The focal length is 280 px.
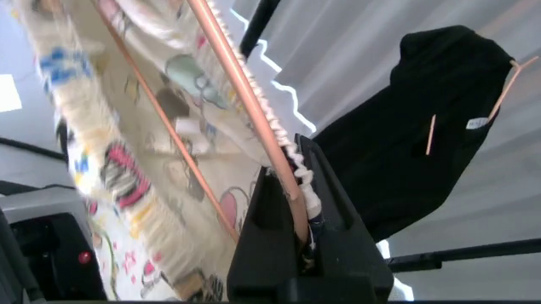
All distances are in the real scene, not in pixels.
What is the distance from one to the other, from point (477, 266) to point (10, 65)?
6.369 ft

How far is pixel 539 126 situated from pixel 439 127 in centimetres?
58.2

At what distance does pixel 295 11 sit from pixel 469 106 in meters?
1.15

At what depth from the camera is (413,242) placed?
1.24 metres

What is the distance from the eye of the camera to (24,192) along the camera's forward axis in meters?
0.73

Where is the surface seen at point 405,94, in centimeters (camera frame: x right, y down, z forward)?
(28.2, -11.9, 56.8)

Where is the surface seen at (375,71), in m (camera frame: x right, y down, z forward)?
(0.438, -0.335, 1.140)

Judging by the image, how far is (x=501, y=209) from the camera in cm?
91.7

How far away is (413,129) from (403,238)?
97.1 centimetres

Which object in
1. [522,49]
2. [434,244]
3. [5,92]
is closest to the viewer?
[522,49]

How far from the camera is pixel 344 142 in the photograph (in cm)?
67.1

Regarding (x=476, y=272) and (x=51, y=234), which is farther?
(x=476, y=272)

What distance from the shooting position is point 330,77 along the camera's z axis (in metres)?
1.32

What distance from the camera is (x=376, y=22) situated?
1.07m

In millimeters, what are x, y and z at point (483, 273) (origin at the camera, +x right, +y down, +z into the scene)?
(809, 463, 1029)

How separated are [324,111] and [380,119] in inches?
33.36

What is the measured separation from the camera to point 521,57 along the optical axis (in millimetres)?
761

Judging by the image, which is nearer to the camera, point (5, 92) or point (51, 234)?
point (51, 234)

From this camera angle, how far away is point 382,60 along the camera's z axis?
3.617 ft

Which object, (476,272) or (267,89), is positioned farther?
(267,89)

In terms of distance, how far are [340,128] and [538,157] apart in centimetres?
60.5

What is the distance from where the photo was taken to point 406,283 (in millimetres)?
1329

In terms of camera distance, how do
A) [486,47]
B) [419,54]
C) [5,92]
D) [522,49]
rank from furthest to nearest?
1. [5,92]
2. [522,49]
3. [419,54]
4. [486,47]
